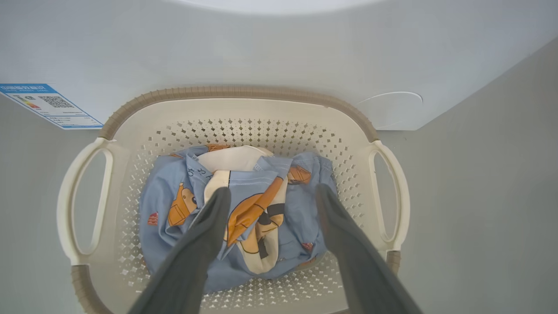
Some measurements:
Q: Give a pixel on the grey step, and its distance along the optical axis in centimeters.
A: not in the image
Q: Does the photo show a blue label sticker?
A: yes
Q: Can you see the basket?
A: yes
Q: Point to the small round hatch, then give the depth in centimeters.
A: [390, 109], 29.7 centimeters
